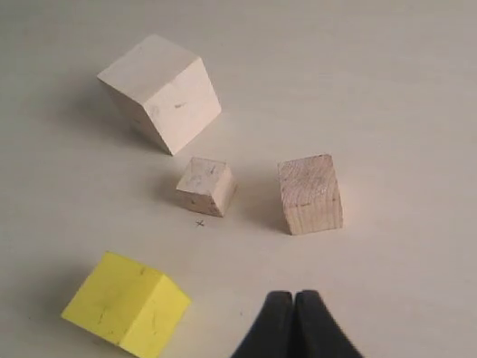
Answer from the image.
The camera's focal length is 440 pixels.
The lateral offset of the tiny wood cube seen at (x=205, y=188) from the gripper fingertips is seven centimetres left.
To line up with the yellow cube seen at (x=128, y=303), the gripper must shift left.
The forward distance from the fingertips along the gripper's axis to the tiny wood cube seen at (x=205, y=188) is twenty-nine centimetres.
